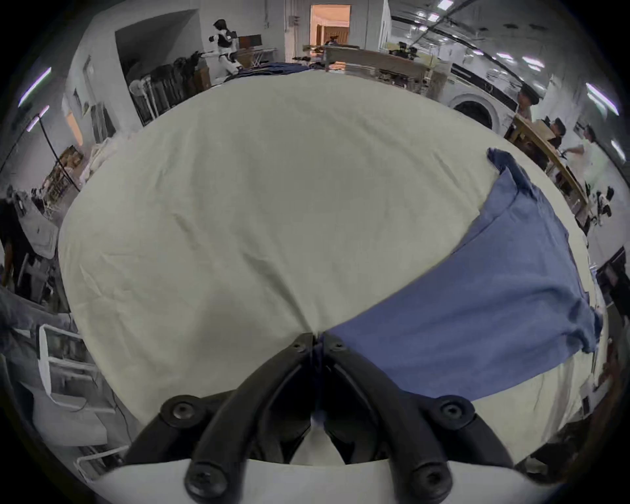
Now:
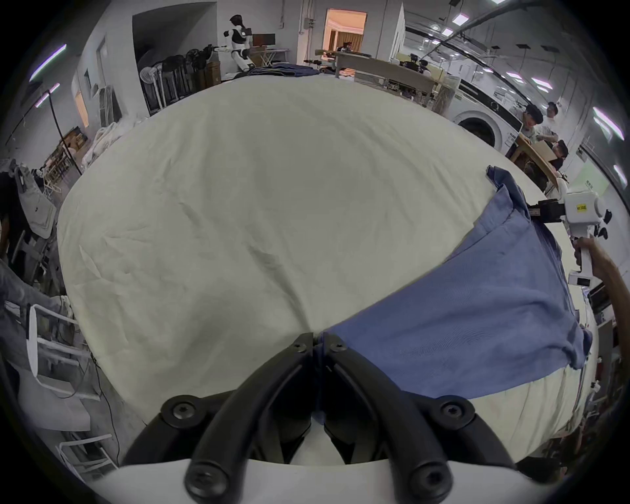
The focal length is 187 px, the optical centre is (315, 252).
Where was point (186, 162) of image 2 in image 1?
[178, 172]
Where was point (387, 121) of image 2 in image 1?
[381, 112]
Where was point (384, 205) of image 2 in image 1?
[384, 199]
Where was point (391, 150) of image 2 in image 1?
[387, 141]
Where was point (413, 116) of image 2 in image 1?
[408, 105]
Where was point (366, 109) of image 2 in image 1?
[358, 101]
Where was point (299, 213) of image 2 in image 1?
[294, 215]
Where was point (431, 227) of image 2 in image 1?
[436, 218]
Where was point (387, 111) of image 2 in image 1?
[380, 101]
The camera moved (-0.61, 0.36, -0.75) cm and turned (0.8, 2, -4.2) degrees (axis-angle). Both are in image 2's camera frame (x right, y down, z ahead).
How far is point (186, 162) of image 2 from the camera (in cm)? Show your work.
Same point in image 1: (178, 172)
Lens distortion: too large to triangulate
Depth by eye ≈ 18.0 cm
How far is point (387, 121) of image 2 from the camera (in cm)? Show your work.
Same point in image 1: (381, 112)
Lens distortion: too large to triangulate
Depth by eye ≈ 30.7 cm
